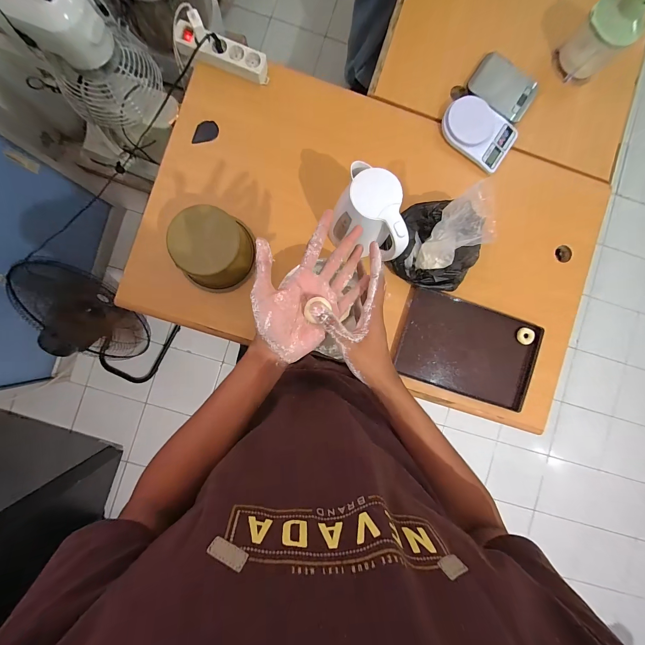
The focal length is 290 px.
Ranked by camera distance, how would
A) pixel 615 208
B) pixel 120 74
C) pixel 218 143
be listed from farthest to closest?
1. pixel 615 208
2. pixel 120 74
3. pixel 218 143

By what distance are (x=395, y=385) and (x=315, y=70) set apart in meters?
1.896

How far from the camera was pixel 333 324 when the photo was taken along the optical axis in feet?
1.090

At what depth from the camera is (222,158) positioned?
754 millimetres

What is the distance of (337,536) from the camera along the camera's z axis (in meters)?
0.204

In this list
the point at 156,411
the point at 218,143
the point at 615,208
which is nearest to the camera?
the point at 218,143

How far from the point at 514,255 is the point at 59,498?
1739 mm

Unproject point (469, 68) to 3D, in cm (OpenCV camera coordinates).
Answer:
(40.4, -69.9, 79.3)

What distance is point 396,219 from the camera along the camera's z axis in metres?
0.563

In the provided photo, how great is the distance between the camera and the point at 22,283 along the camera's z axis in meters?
1.006

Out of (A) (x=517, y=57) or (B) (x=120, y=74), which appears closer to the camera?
(A) (x=517, y=57)

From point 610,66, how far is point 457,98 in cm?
40.2

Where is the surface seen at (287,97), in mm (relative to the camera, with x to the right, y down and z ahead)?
(-91, -585, 750)

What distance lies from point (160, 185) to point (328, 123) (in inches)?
18.21

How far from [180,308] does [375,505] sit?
2.324 feet

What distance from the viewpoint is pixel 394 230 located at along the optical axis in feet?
1.861

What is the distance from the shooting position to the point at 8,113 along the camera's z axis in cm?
116.0

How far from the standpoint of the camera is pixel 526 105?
797mm

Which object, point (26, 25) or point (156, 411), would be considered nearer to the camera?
point (26, 25)

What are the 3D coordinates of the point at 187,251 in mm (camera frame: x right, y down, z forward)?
(-294, -156, 630)

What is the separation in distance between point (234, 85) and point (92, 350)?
3.485ft

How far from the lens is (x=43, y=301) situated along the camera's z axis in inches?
42.29

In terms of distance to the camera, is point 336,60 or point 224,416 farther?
point 336,60
